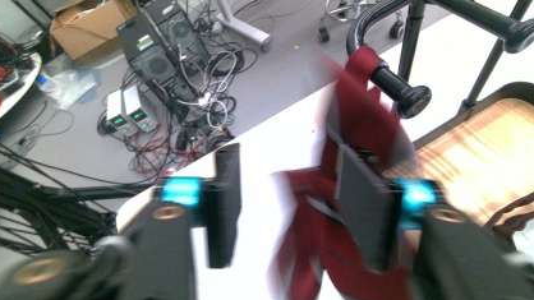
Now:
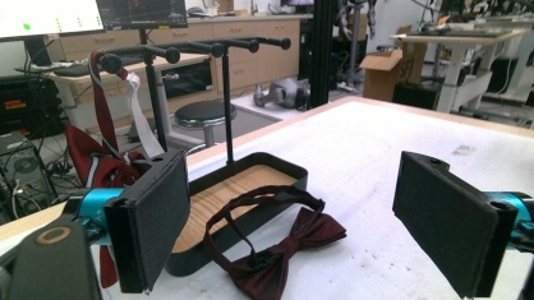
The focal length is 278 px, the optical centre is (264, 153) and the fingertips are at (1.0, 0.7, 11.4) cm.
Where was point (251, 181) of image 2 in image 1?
[499, 135]
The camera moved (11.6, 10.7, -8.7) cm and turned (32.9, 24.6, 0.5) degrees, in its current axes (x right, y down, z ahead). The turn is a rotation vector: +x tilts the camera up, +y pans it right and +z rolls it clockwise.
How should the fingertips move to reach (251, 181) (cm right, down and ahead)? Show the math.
In image 1: (499, 135)
Lens distortion: small
With the camera's turn undone = (499, 135) rotated by (-32.9, -24.6, -0.5) degrees = (356, 293)
Shift in y = 293 - 181 = 112 px
Pixels from centre = 293 - 153 = 140 px
Depth = (focal length * move down - pixels from centre * move ahead) / shift = (278 * 10.7 - 140 * (-8.7)) / 112 = (2974.6 - (-1218)) / 112 = 4192.6 / 112 = 37.4 cm
Right of the camera = (x - centre x) * depth / focal length = (251 - 264) * 37.4 / 278 = -1.7 cm
Down from the camera = (y - centre y) * depth / focal length = (181 - 153) * 37.4 / 278 = 3.8 cm
Offset = (right, down, depth) - fingertips = (-1.7, 3.8, 37.4) - (1.0, 0.7, 11.4) = (-2.7, 3.1, 26.0) cm
If I closed now, would that point be between the fingertips? no
